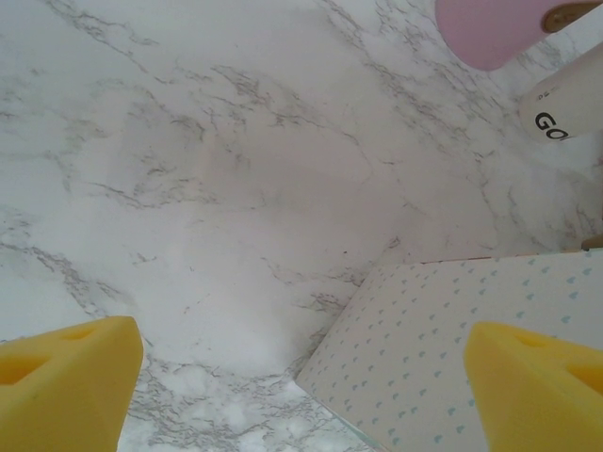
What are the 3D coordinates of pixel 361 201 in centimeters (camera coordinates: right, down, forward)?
(5.2, -2.0, 30.9)

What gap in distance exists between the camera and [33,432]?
0.197 feet

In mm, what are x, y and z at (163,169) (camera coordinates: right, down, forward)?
(-96, -39, 258)

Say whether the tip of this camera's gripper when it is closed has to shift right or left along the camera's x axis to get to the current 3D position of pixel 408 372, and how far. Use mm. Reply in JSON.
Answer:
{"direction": "right", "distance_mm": 50}

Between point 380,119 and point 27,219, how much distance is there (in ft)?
0.91

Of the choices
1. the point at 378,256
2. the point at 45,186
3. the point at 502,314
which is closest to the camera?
the point at 502,314

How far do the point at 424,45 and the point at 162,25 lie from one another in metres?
0.24

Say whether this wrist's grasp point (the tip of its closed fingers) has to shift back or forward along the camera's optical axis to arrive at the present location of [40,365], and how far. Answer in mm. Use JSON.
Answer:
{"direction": "back", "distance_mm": 25}

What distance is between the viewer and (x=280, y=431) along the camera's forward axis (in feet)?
0.84

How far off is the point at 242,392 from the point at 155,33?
26.7cm

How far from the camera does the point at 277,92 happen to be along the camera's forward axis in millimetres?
298

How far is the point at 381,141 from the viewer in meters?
0.33

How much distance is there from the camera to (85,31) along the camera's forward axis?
0.25m

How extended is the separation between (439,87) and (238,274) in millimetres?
268

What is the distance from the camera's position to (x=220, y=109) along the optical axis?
0.28m

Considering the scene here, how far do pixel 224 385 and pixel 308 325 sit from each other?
72 mm

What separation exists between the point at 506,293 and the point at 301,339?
0.15 metres

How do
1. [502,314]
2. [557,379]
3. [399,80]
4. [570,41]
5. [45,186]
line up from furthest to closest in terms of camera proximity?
1. [570,41]
2. [399,80]
3. [45,186]
4. [502,314]
5. [557,379]

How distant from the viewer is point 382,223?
313 mm

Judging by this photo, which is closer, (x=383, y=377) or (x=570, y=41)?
(x=383, y=377)

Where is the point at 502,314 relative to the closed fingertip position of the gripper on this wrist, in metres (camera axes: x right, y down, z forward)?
(0.083, 0.008, 0.056)

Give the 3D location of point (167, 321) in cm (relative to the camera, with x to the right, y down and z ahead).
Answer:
(-8.8, 6.4, 24.3)

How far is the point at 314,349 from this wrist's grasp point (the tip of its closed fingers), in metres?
0.19

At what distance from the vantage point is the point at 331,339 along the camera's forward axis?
26.1 centimetres

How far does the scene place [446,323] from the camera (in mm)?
176

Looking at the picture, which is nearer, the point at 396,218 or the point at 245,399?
the point at 245,399

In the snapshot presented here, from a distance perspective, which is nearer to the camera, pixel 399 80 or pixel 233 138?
pixel 233 138
